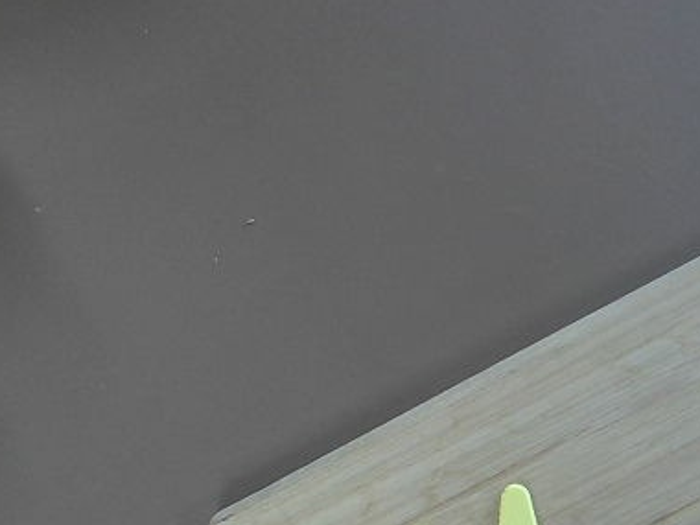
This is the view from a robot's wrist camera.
camera depth of point [400, 199] ... 15in.
estimated depth of point [15, 352] ... 15in.
point [595, 131] / point [645, 465] distance ... 6in.
estimated depth of point [595, 131] ... 14in.
